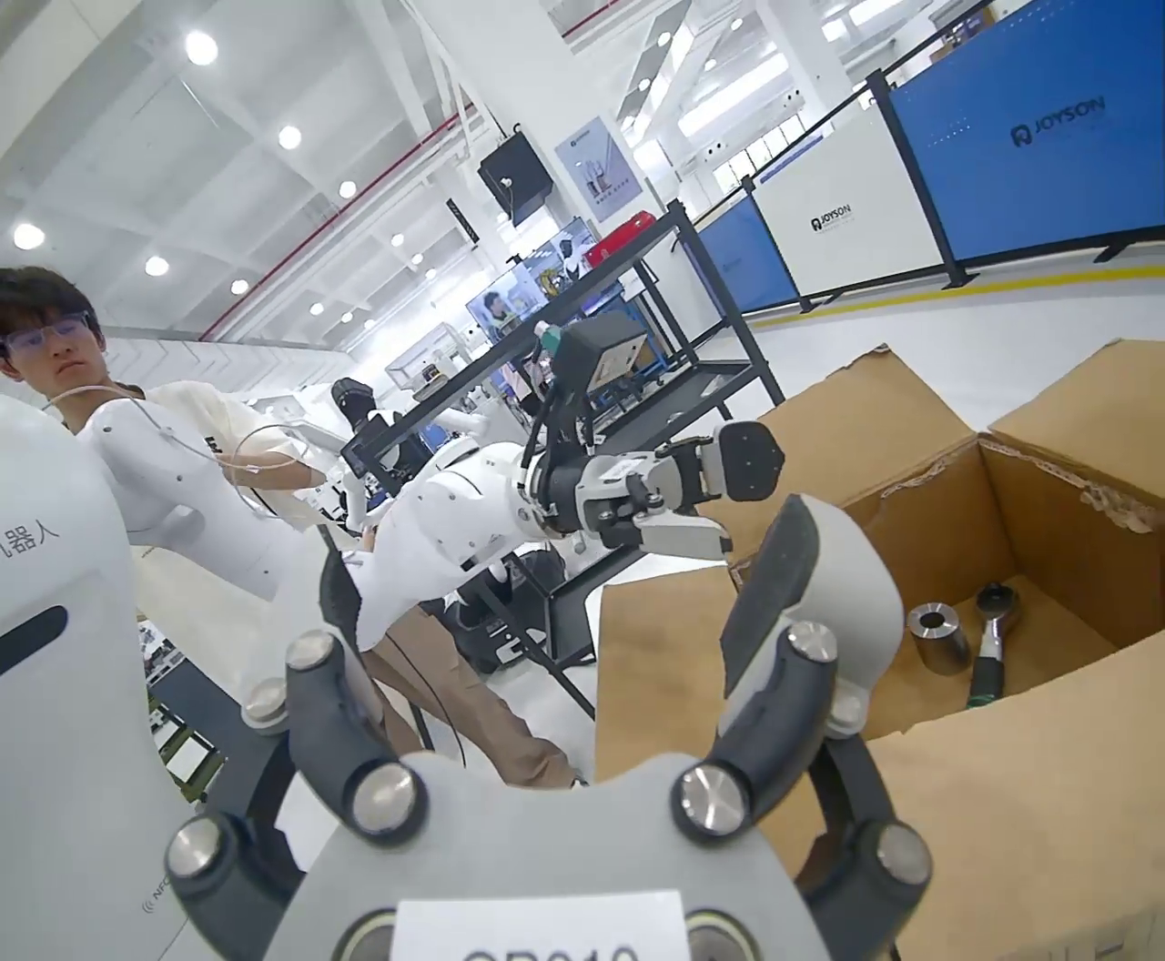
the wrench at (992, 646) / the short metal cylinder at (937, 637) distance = 2 inches
